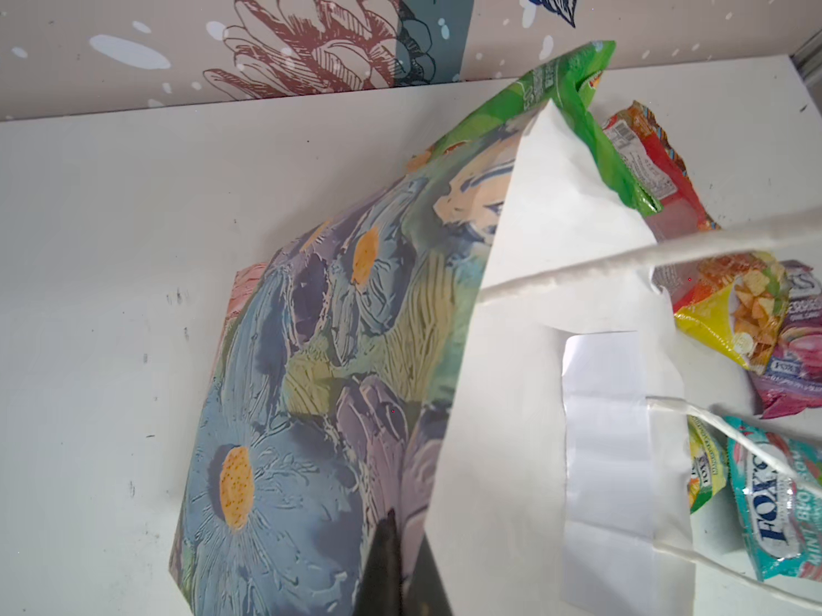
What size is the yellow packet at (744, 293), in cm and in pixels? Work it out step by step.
True span ≈ 11.6 cm
Endpoints: (713, 348), (768, 254)
Span in the image = √((768 - 713)² + (348 - 254)²) = 109 px
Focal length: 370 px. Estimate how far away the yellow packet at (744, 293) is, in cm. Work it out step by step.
Depth = focal length · true span / span in the image = 370 · 11.6 / 109 = 39.4 cm
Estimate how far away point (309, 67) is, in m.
0.435
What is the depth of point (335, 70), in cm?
44.5
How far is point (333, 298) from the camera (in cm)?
12.8
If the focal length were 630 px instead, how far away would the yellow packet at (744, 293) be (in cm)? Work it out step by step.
Depth = focal length · true span / span in the image = 630 · 11.6 / 109 = 67.0 cm
